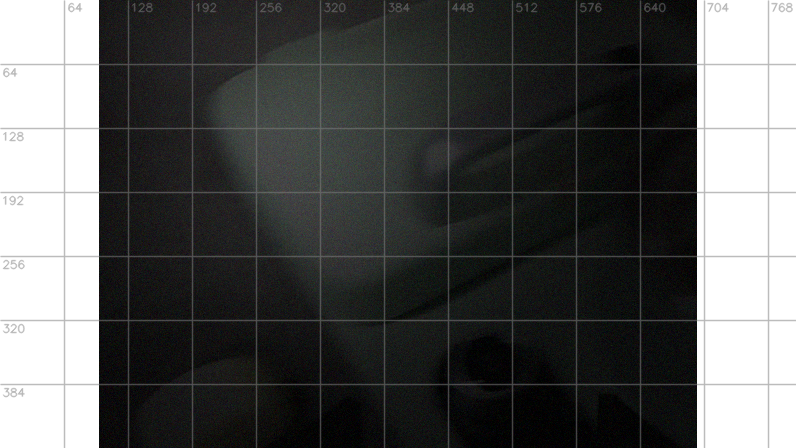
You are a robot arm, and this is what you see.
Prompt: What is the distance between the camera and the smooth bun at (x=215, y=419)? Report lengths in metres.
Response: Somewhere near 0.328 m.

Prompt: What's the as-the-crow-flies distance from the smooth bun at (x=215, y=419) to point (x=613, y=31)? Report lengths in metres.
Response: Best guess: 0.286 m.

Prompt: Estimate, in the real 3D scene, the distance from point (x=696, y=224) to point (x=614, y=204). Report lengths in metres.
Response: Around 0.068 m.

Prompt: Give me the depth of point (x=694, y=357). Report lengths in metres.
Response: Its depth is about 0.237 m.

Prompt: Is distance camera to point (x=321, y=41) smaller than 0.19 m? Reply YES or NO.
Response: NO.

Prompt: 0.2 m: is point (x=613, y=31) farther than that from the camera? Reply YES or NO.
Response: YES.

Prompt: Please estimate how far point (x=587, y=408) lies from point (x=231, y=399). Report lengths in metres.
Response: I'd say 0.156 m.

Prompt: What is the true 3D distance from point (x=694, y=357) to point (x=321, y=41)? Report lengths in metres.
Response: About 0.276 m.

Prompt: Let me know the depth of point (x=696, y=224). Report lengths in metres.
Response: Its depth is about 0.303 m.

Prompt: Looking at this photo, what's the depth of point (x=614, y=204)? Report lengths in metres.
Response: Looks like 0.258 m.

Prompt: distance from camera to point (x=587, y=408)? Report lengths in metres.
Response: The depth is 0.295 m.

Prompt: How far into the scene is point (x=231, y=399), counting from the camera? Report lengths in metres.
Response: 0.334 m, roughly.

